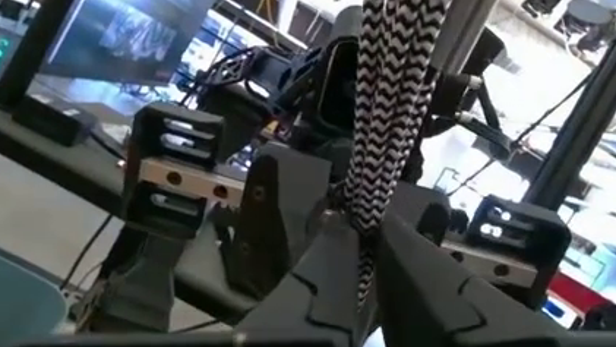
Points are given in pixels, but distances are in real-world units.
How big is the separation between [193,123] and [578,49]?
13.365 ft

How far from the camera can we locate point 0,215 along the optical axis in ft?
7.651

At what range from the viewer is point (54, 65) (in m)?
0.789

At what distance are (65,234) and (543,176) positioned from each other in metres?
2.467

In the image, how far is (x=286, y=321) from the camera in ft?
0.205

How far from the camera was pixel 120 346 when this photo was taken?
0.036 metres

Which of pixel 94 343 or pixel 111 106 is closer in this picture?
pixel 94 343

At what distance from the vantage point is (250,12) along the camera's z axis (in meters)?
4.191

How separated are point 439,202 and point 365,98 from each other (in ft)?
0.335

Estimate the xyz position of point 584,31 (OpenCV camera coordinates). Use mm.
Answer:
(2091, -1073, 3458)

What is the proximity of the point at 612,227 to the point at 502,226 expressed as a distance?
5.046m

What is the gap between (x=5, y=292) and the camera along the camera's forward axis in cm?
52.2

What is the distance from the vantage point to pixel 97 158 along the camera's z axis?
0.879 meters

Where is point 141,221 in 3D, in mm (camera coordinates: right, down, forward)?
(-73, 21, 210)

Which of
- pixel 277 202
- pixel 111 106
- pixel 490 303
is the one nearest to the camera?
pixel 490 303

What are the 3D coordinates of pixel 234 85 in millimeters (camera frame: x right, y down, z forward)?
(-84, -101, 543)

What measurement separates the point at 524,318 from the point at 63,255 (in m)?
2.572

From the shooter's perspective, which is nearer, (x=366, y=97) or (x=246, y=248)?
(x=366, y=97)

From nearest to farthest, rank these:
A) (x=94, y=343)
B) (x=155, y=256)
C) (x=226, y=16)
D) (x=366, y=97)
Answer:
(x=94, y=343)
(x=366, y=97)
(x=155, y=256)
(x=226, y=16)

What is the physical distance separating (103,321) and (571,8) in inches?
149.36

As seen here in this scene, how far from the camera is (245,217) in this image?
187mm

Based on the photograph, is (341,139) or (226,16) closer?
(341,139)

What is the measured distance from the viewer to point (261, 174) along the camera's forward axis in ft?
0.594
